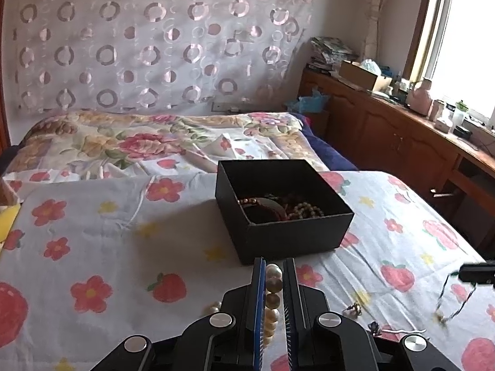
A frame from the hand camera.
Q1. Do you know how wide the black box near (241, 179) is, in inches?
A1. Around 5.6 inches.

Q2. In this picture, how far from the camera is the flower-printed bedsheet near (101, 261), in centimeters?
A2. Around 24.1 centimeters.

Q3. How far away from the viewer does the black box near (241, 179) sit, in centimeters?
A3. Around 35.9 centimeters.

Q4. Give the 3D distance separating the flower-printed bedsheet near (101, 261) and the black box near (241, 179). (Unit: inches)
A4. Around 8.0 inches.

